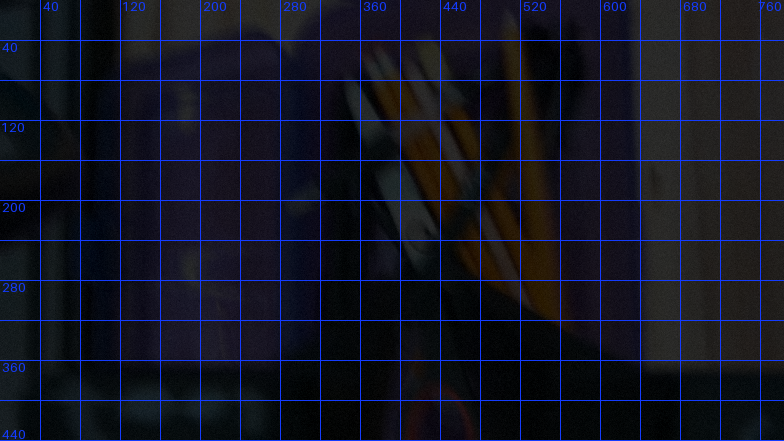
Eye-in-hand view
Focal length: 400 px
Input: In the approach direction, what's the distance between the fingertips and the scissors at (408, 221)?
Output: 0.067 m.
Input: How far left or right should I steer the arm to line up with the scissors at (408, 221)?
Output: Left: 0.004 m.
